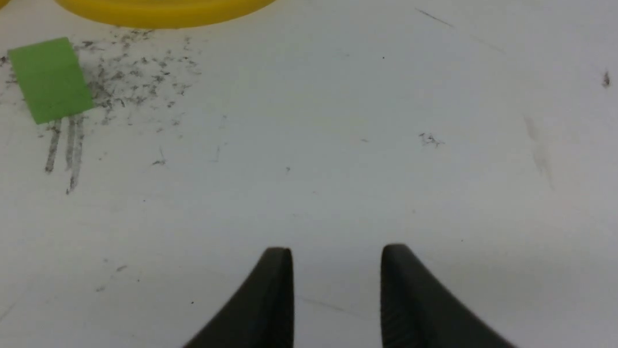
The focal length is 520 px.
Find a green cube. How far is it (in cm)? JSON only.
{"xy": [48, 72], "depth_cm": 31.1}
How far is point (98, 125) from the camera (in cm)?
32.7
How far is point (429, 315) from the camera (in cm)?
8.5
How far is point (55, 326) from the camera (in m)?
0.230
